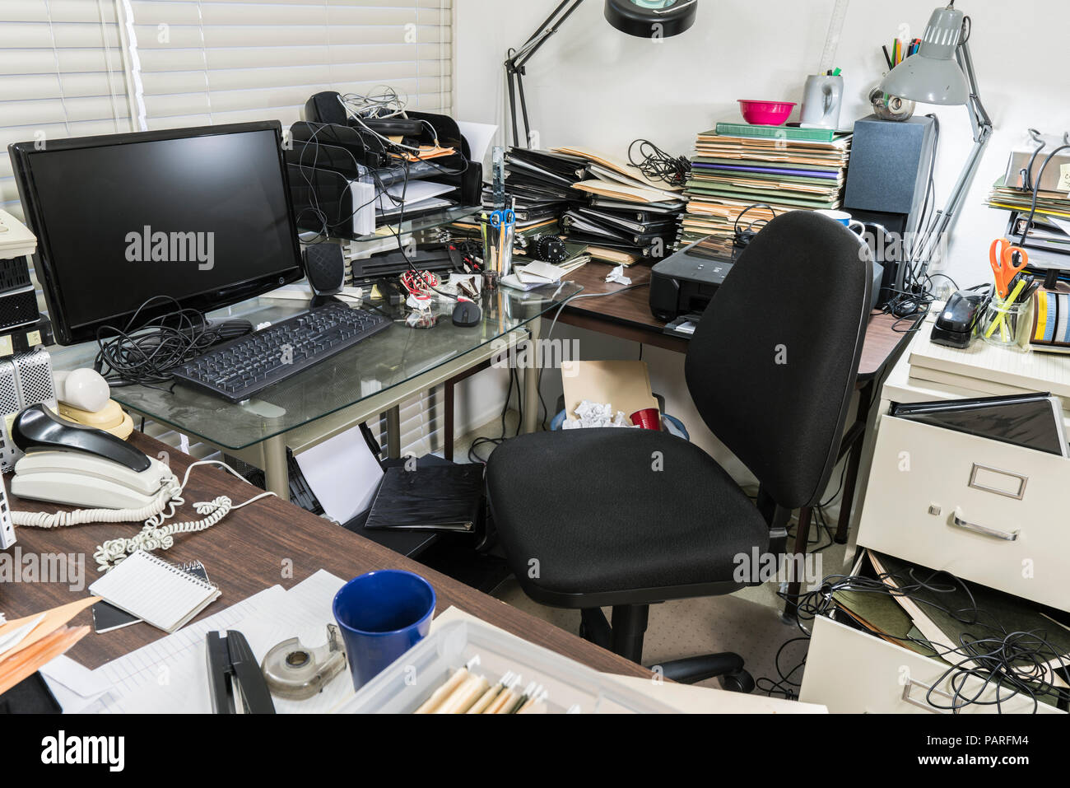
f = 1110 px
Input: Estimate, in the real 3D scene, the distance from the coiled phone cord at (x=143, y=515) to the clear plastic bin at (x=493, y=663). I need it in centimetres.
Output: My estimate is 64 centimeters.
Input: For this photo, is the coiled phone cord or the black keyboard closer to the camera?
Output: The closer one is the coiled phone cord.
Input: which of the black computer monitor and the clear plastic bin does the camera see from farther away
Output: The black computer monitor is more distant.
